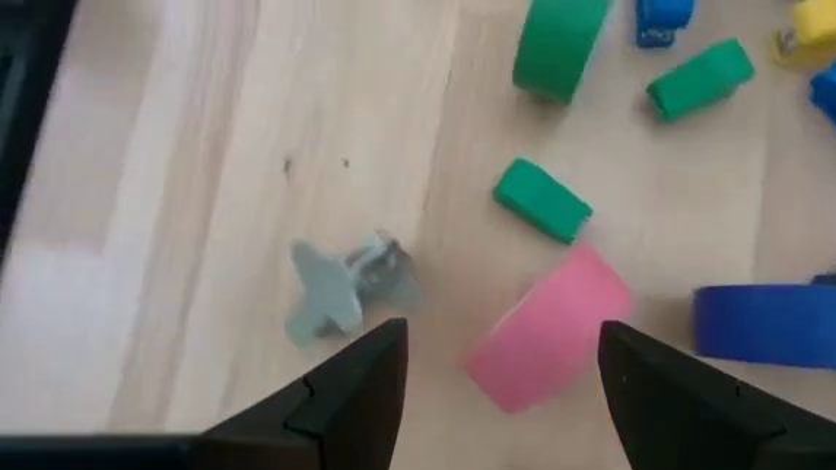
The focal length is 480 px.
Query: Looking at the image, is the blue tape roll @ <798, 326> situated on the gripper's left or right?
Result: For the blue tape roll @ <798, 326>, it's right.
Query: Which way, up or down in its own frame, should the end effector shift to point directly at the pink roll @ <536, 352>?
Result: You'd move down.
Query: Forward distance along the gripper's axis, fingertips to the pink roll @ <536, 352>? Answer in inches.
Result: Roughly 1.2 inches ahead of the tips.
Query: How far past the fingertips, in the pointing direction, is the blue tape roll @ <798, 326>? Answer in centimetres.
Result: Something like 2.8 centimetres.
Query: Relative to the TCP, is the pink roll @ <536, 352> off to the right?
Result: Yes.
